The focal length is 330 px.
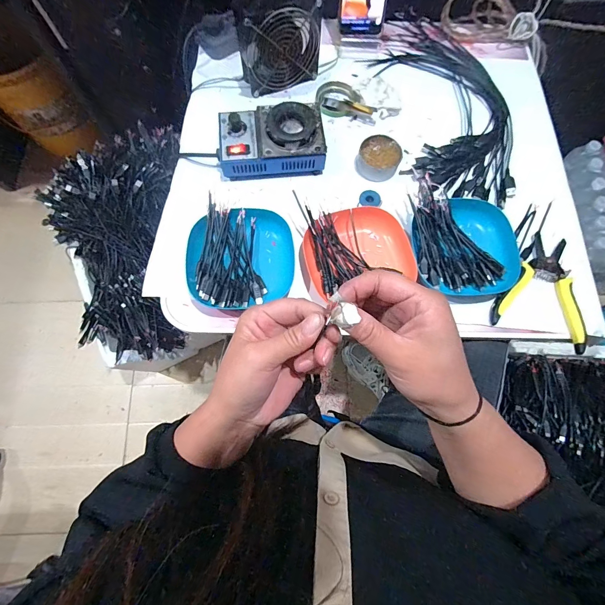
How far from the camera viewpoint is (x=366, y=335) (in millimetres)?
228

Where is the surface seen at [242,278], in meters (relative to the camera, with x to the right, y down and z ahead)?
(-0.079, -0.032, 0.430)

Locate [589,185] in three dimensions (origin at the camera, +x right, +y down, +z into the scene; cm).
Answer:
(73.9, -30.1, 83.9)

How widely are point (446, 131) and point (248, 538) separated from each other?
61.4cm

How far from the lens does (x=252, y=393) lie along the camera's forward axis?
0.795 ft

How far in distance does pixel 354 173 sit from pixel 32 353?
0.99 meters

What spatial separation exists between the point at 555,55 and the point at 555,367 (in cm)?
81.6

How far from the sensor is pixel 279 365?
24.4cm

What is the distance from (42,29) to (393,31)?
0.68 m

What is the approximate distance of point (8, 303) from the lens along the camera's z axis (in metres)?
1.00

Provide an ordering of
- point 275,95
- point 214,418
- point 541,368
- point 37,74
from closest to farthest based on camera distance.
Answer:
point 214,418, point 275,95, point 541,368, point 37,74

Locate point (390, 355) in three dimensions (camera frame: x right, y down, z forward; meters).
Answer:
(0.062, 0.037, 0.228)

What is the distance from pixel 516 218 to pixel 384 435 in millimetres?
377

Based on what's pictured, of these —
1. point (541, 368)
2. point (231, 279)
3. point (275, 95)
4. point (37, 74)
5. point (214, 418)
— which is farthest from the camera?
point (37, 74)

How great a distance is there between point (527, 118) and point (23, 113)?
1.25 meters

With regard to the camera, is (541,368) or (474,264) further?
(541,368)

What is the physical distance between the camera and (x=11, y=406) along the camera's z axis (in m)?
0.89

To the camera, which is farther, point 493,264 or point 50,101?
point 50,101

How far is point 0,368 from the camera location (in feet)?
3.07

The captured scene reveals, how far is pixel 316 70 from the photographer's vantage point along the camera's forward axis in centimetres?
54.2

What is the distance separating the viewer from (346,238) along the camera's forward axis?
0.46 meters

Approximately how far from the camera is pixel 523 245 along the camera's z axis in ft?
1.52

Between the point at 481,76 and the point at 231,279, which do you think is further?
the point at 481,76
